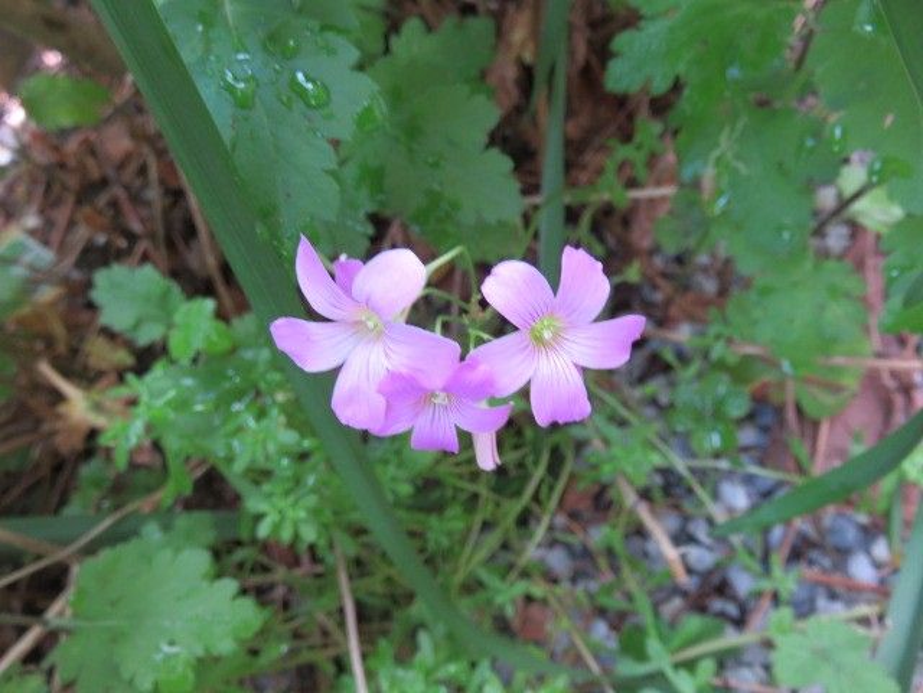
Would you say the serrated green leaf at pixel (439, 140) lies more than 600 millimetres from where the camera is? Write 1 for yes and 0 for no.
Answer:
0
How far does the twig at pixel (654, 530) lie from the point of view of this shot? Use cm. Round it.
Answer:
30 centimetres
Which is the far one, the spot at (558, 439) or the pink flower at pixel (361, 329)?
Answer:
the spot at (558, 439)
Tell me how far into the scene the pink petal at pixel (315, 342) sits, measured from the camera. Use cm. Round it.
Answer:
18 centimetres
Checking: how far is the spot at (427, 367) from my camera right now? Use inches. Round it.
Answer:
7 inches
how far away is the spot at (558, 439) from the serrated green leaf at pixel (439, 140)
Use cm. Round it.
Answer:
8 centimetres
